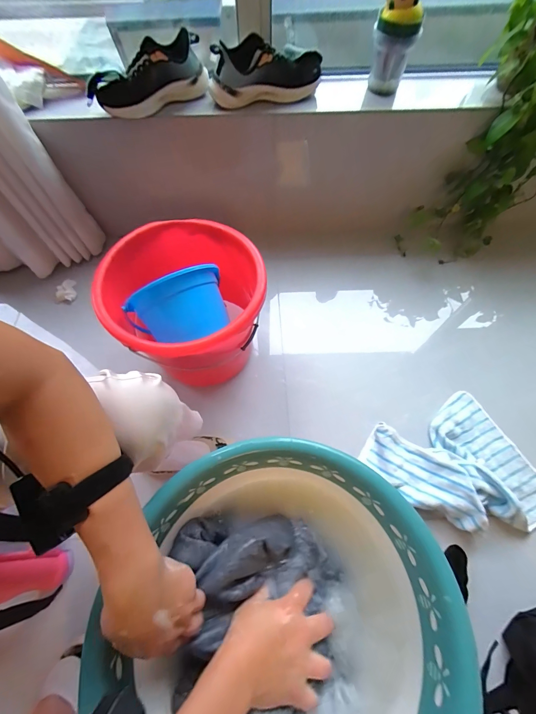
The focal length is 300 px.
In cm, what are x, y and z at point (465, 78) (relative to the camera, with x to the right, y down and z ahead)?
(53.6, -75.8, 81.9)

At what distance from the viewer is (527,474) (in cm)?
71.6

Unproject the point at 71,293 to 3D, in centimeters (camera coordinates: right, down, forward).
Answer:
(-62.1, -20.2, 95.5)

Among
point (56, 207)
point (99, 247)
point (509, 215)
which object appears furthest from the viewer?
point (509, 215)

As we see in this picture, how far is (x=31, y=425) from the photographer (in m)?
0.241

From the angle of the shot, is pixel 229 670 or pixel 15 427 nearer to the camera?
pixel 15 427

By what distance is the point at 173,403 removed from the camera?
362mm

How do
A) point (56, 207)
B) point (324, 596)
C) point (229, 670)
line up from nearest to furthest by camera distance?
point (229, 670)
point (324, 596)
point (56, 207)

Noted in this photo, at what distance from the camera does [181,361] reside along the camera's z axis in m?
0.607

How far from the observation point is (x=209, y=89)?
782 millimetres

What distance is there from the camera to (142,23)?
0.929m

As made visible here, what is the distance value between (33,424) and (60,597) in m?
0.630

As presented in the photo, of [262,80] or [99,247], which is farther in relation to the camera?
[99,247]

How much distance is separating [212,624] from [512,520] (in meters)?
0.659

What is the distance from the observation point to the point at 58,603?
61.3 cm

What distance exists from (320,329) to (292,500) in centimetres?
138.5

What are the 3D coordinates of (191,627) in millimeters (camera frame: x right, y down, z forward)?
(-80, 284, 317)

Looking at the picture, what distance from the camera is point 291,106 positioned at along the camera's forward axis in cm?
78.8

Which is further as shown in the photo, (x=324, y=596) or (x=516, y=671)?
(x=516, y=671)

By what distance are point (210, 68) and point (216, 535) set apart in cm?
113.2

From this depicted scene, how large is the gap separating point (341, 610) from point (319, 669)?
0.197 ft

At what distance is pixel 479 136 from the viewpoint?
2.720ft

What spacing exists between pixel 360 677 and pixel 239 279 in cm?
73.1
